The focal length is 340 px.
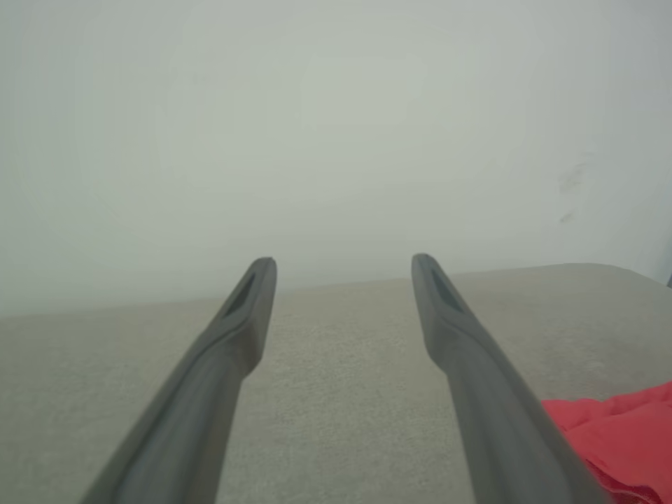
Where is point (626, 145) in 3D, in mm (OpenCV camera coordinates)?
(654, -241, 706)

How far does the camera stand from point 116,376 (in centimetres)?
31.4

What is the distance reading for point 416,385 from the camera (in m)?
0.30

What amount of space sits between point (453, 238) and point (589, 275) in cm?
25.1

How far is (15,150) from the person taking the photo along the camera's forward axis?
0.48m

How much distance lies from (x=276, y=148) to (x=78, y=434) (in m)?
0.43

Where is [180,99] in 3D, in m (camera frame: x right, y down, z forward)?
(-0.221, -0.218, 0.493)

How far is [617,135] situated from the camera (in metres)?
0.69

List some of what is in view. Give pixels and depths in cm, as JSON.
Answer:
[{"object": "garment", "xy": [669, 447], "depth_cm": 21.4}]

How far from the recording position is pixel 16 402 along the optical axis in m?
0.28

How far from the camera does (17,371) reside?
1.053 ft

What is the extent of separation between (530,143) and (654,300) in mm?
358

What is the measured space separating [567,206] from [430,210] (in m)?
0.35

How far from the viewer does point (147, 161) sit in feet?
1.69

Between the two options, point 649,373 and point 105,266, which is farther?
point 105,266

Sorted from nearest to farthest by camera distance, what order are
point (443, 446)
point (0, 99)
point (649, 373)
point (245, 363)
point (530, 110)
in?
point (245, 363) < point (443, 446) < point (649, 373) < point (0, 99) < point (530, 110)

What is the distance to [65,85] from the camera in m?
0.46

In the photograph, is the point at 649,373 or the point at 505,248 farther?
the point at 505,248
